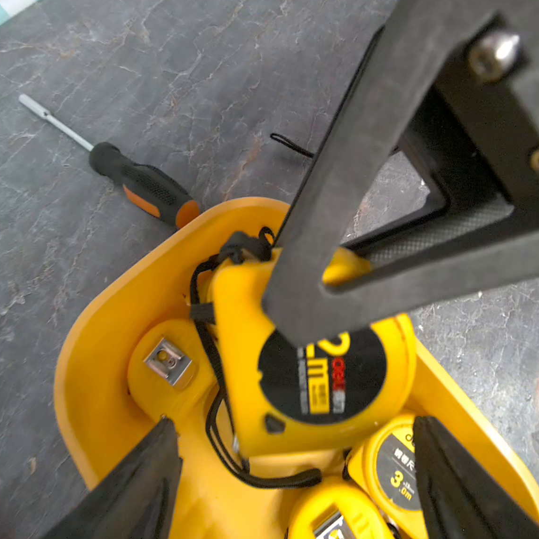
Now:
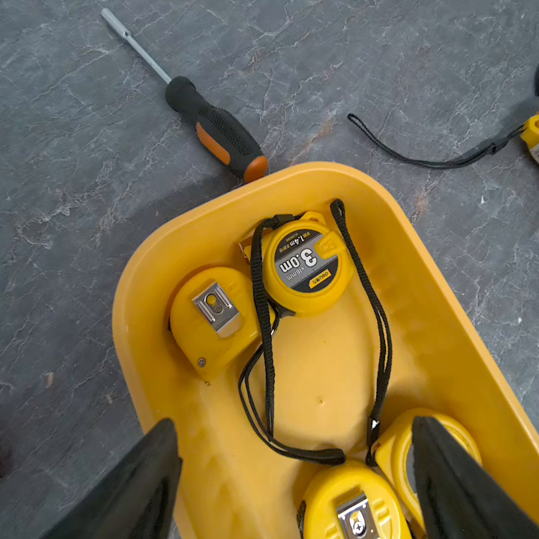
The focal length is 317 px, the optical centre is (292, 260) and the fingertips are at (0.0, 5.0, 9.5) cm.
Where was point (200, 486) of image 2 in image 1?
[182, 536]
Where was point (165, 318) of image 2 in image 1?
[123, 382]
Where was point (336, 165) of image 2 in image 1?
[250, 199]
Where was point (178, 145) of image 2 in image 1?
[114, 207]
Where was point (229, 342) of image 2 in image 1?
[186, 393]
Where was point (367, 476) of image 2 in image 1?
[343, 491]
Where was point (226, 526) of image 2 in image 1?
out of view
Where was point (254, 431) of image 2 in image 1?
[230, 471]
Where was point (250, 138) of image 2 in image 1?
[175, 186]
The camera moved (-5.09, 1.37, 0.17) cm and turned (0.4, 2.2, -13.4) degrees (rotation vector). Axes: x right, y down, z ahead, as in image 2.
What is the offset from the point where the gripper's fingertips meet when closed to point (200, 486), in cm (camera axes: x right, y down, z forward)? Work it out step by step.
Same point in image 1: (182, 536)
Lens distortion: small
With the camera's turn undone = (182, 536) rotated by (-0.4, -2.2, 13.4) degrees = (104, 510)
Shift in x = 104 - 200 = -96 px
Pixels from centre = 104 - 292 = -188 px
Depth = (focal length * move right - pixels from centre * move ahead) / shift = (317 * (-5.09) - (-188) * 0.17) / (-96) = (-1613.53 - (-31.96)) / (-96) = -1581.57 / (-96) = 16.5 cm
Right of the camera ~ -4.8 cm
Down from the camera ~ 11.1 cm
From the fingertips = (right, down, depth) - fingertips = (-4.8, 11.1, 16.5) - (0.0, 5.0, 9.5) = (-4.8, 6.1, 7.0) cm
Would the fingertips close on that exact spot? no
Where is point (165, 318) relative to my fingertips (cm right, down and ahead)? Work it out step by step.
Same point in image 1: (123, 382)
Lens distortion: small
With the camera's turn undone = (123, 382) rotated by (-0.4, -2.2, 13.4) degrees = (82, 342)
Shift in x = 82 - 165 = -83 px
Pixels from centre = 82 - 292 = -210 px
Depth = (focal length * move right - pixels from centre * move ahead) / shift = (317 * (-5.09) - (-210) * 0.17) / (-83) = (-1613.53 - (-35.7)) / (-83) = -1577.83 / (-83) = 19.0 cm
Right of the camera ~ -7.5 cm
Down from the camera ~ 3.3 cm
From the fingertips = (right, down, depth) - fingertips = (-7.5, 3.3, 19.0) - (0.0, 5.0, 9.5) = (-7.5, -1.7, 9.5) cm
Would the fingertips close on that exact spot? no
